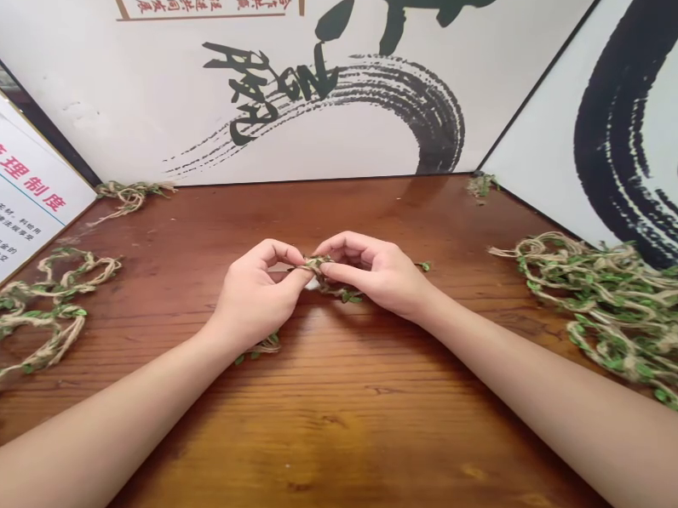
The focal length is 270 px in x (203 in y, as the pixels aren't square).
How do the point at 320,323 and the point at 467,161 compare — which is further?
the point at 467,161

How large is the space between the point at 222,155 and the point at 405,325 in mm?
425

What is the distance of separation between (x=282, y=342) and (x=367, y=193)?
358mm

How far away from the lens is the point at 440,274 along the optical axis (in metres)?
0.35

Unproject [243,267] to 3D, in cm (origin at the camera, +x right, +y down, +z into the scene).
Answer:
(-8.6, 1.6, 22.7)

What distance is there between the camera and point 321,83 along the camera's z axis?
35.0cm

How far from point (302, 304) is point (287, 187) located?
0.30 metres

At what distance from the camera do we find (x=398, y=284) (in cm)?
23.8

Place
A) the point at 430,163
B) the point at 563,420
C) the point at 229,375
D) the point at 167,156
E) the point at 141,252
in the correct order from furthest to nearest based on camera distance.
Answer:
the point at 430,163
the point at 167,156
the point at 141,252
the point at 229,375
the point at 563,420

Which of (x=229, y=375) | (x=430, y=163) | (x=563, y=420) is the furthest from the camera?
(x=430, y=163)

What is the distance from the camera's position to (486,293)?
0.34m

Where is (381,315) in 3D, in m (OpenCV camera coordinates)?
(0.042, 0.086, 0.301)

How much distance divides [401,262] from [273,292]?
4.73 inches

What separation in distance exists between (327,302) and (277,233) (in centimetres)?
14.7

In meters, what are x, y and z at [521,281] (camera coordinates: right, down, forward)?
(0.206, 0.041, 0.358)

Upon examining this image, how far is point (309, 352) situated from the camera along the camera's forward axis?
0.26 metres

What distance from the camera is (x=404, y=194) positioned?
494 millimetres

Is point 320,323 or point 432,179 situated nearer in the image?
point 320,323

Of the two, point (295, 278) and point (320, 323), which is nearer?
point (295, 278)

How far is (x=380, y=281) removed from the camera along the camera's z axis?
0.23 meters

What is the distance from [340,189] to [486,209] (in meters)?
0.24

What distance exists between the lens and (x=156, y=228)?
0.36 meters

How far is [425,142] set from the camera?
476mm
